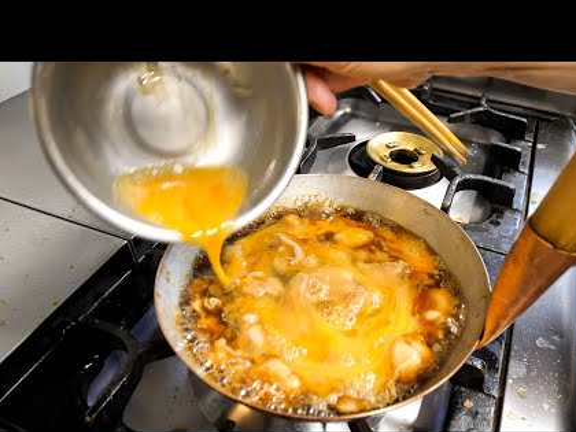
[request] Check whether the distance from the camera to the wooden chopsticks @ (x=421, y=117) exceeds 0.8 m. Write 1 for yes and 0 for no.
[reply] 0
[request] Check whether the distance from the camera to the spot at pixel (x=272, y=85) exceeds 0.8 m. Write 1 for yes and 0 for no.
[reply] 0
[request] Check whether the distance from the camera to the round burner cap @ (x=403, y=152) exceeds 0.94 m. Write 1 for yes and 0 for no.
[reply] 0
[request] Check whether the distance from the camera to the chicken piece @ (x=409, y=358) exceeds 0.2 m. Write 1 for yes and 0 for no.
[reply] 1
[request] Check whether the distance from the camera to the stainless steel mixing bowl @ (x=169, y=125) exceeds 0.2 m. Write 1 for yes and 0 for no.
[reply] 1
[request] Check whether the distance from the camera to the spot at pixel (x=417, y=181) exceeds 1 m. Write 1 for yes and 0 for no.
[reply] 0
